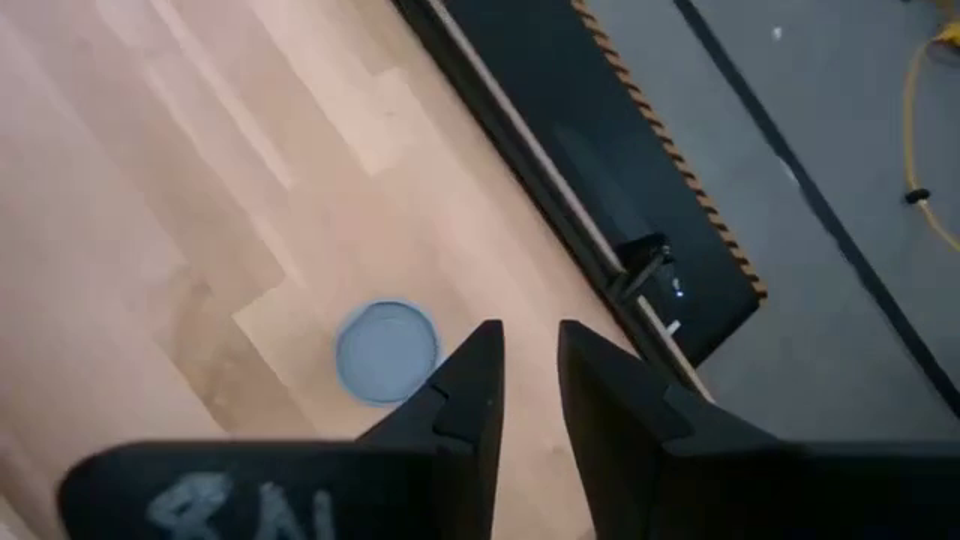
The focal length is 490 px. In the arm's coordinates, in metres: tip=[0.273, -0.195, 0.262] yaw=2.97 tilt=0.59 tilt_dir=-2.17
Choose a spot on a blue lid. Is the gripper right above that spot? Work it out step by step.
Blue lid: pixel (387, 351)
Where the gripper would land: (397, 354)
Gap right in the picture ≈ -0.014 m
Gap up in the picture ≈ 0.002 m
Picture right, in the arm's axes = (cos(yaw), sin(yaw)) = (cos(2.97), sin(2.97)) = (-0.985, 0.171)
Picture up, in the arm's axes = (-sin(yaw), cos(yaw)) = (-0.171, -0.985)
Move = gap right × picture right + gap up × picture up = -0.014 × (-0.985, 0.171) + 0.002 × (-0.171, -0.985) = (0.013, -0.004) m
Target = tip + move = (0.273, -0.195) + (0.013, -0.004) = (0.286, -0.199) m
Length of the move = √(0.013² + (-0.004)²) = 0.014 m
Lined up (within 0.02 m)? 0.014 < 0.02, so yes
